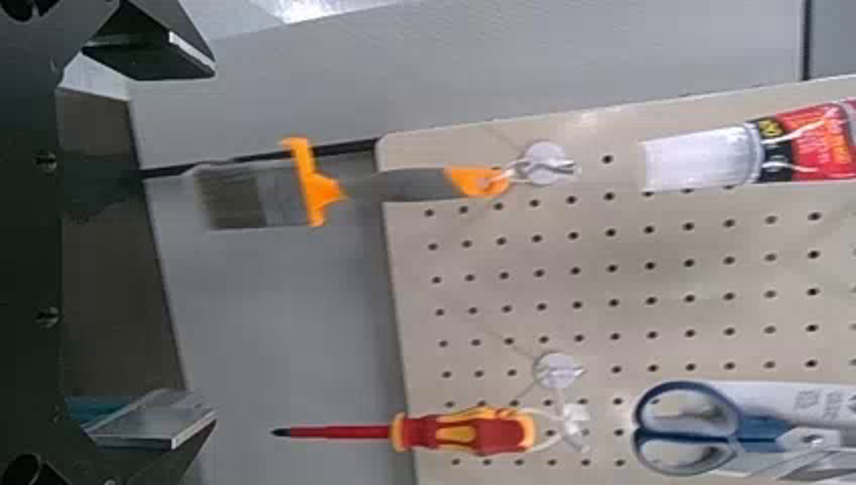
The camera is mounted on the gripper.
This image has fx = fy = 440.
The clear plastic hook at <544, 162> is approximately 3.3 centimeters in width.
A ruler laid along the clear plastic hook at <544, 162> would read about 4.8 centimeters.
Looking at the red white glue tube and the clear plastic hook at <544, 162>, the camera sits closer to the red white glue tube.
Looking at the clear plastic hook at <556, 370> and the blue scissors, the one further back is the clear plastic hook.
